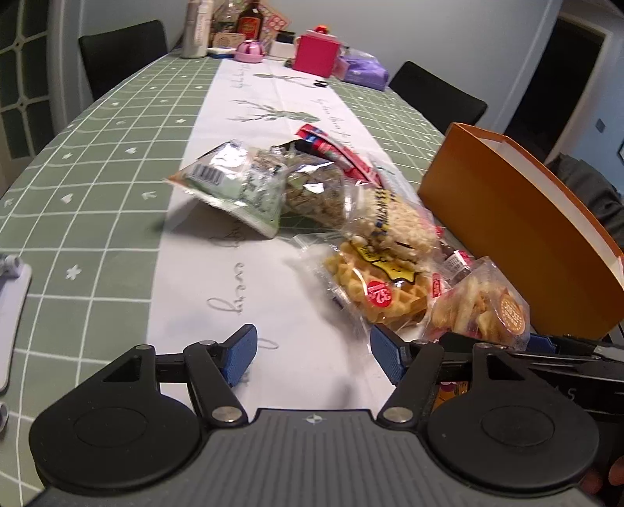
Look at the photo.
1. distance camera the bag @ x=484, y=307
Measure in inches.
6 in, roughly.
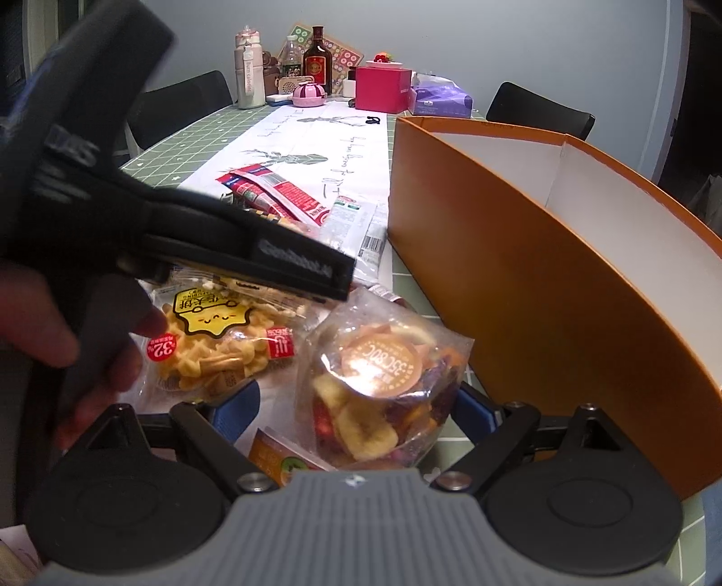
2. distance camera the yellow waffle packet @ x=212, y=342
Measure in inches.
7 in, roughly.
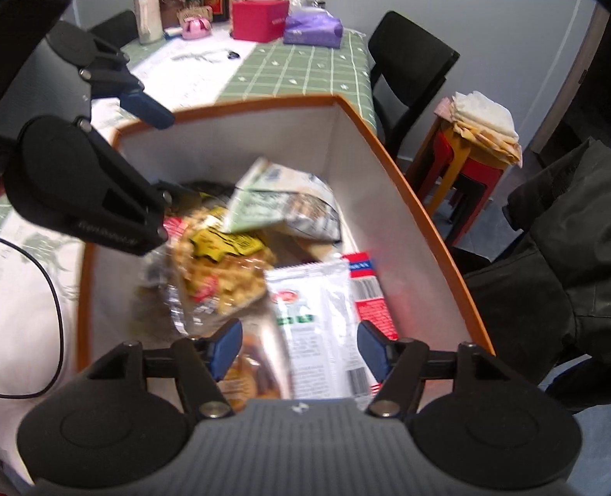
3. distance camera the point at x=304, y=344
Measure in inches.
7 in, roughly.
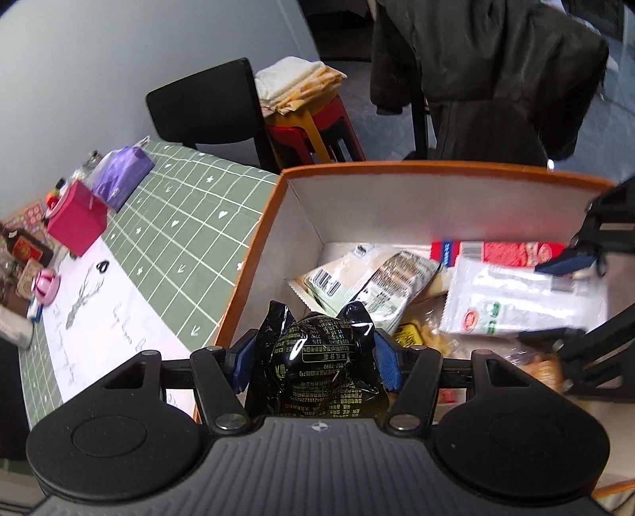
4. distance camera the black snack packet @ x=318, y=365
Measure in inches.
5 in, roughly.
